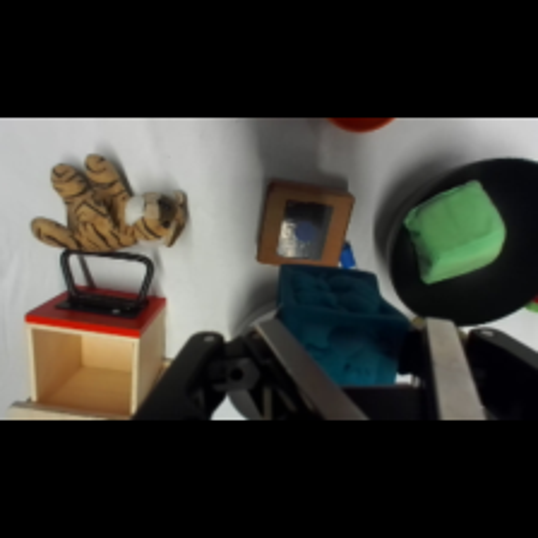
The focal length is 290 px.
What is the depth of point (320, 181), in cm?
32.1
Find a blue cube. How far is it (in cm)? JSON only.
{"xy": [337, 318], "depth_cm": 12.0}
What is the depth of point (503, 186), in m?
0.299
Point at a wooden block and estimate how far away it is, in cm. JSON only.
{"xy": [303, 224], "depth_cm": 30.2}
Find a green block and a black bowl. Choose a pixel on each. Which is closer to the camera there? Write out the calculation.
Green block: pixel (455, 231), depth ≈ 30.1 cm
Black bowl: pixel (402, 258), depth ≈ 34.1 cm
Compare the depths: 30.1 < 34.1
Closer to the camera: green block
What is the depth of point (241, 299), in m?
0.380
